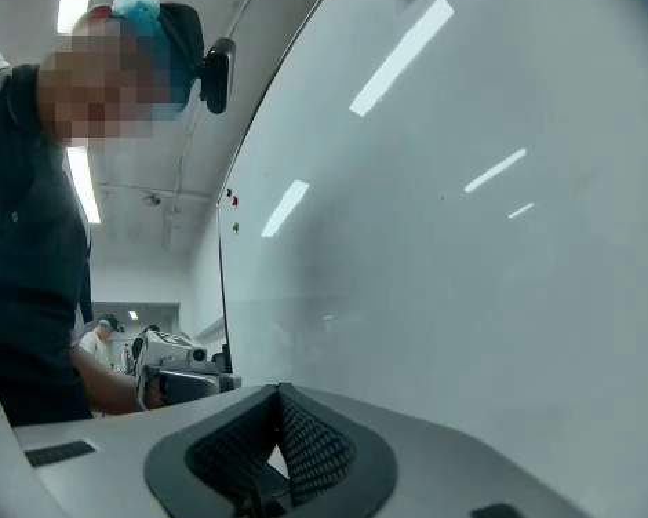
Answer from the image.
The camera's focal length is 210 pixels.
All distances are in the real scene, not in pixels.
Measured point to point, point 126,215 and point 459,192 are 10.2ft apart.
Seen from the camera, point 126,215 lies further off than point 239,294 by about 4.6ft.
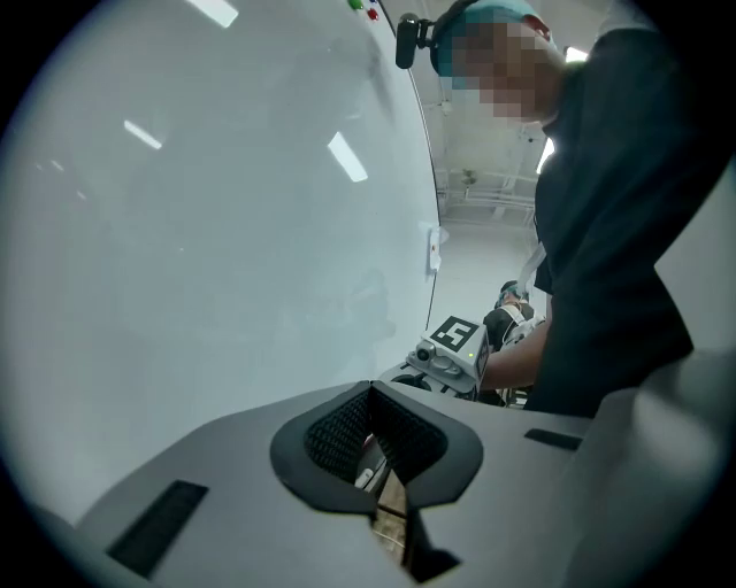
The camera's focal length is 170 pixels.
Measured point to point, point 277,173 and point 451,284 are 7.7ft apart.
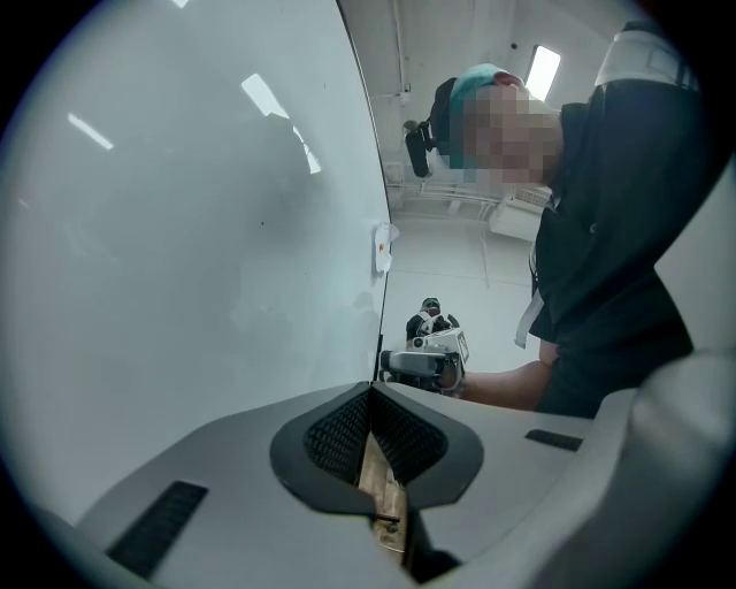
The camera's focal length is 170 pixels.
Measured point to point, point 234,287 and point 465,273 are 8.3ft apart.
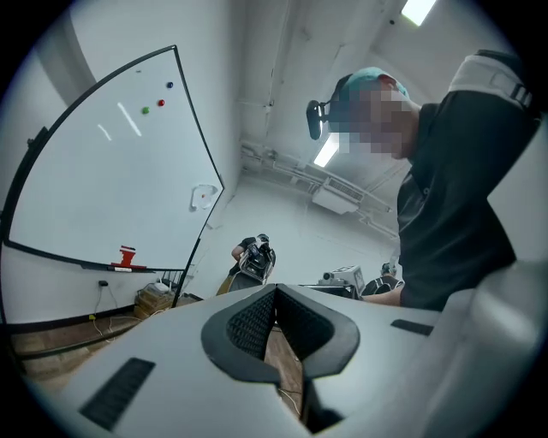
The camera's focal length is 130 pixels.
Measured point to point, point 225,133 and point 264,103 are 2.2ft apart.
